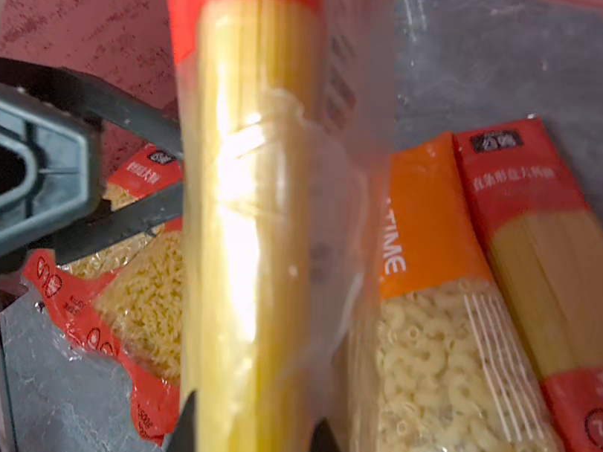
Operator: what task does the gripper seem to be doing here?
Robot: It seems to be picking up or placing a pack of pasta among other packs.
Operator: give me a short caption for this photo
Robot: Gripper camera view of pasta packs
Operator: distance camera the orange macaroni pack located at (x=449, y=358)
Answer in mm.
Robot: Approximately 351mm
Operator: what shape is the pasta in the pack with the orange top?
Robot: It's short, curved tubes, like elbows.
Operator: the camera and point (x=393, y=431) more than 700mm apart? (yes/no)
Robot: No
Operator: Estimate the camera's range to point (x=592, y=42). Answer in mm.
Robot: Approximately 527mm
